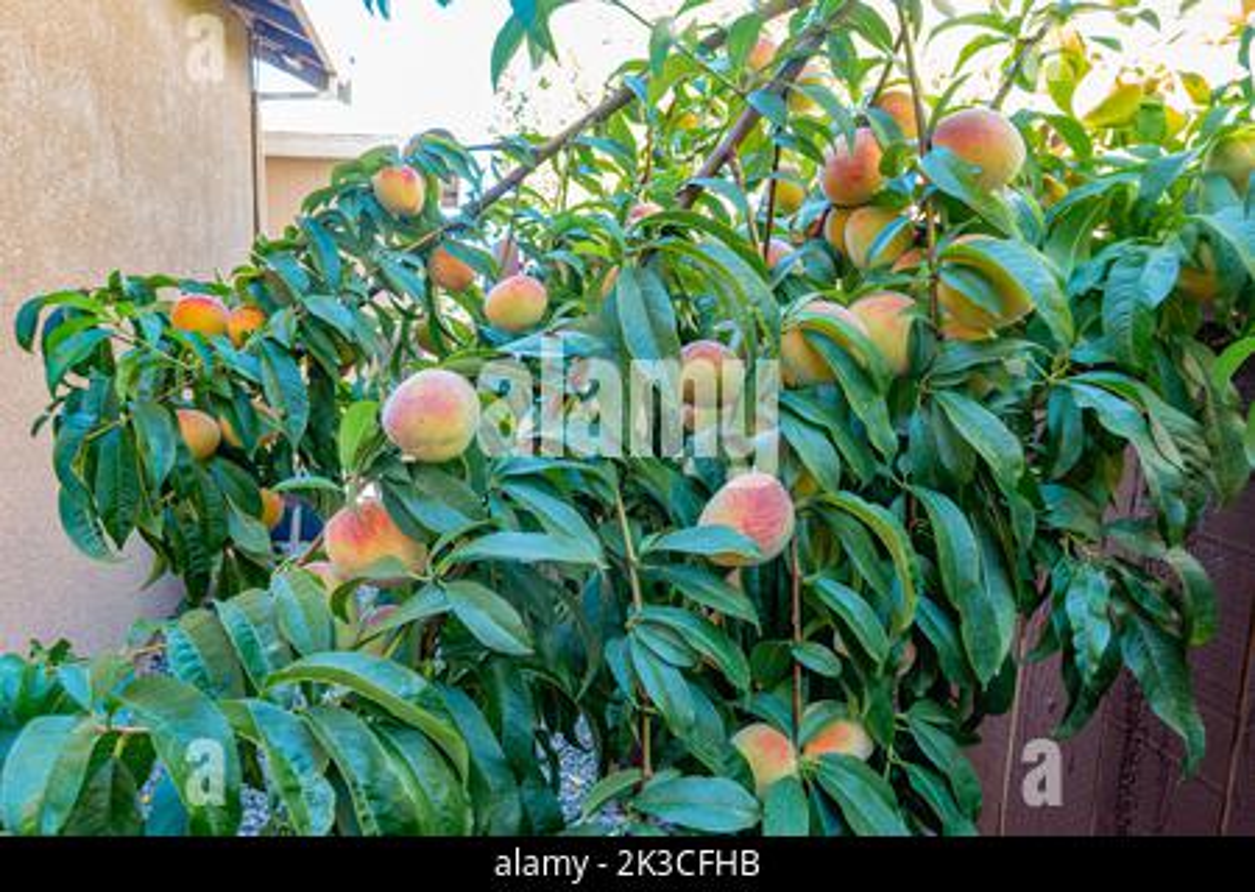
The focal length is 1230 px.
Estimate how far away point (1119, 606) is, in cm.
100.4
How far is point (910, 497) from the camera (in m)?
1.016
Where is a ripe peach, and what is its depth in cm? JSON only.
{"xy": [372, 544], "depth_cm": 91.1}
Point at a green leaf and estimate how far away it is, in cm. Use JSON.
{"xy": [380, 692], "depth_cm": 72.0}
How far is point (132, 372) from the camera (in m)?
1.285
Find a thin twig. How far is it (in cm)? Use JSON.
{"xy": [640, 609], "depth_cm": 91.2}
